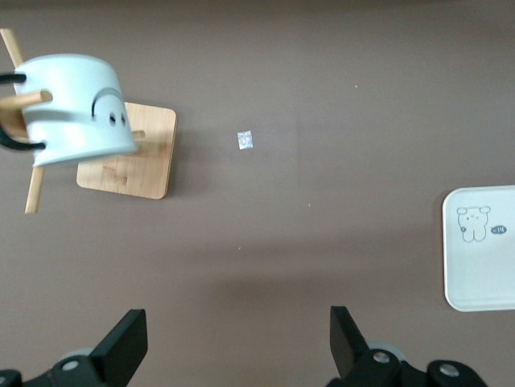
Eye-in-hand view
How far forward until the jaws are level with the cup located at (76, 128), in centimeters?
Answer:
around 11.6 cm
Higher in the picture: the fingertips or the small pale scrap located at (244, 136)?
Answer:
the small pale scrap located at (244, 136)
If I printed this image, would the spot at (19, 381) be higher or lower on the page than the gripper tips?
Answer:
lower
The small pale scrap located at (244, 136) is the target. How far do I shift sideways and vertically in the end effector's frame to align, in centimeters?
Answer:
1.8 cm to the left, then 13.4 cm up
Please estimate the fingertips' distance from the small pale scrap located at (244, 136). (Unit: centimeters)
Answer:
around 42.4 cm
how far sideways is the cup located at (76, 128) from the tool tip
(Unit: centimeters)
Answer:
15.1 cm to the left
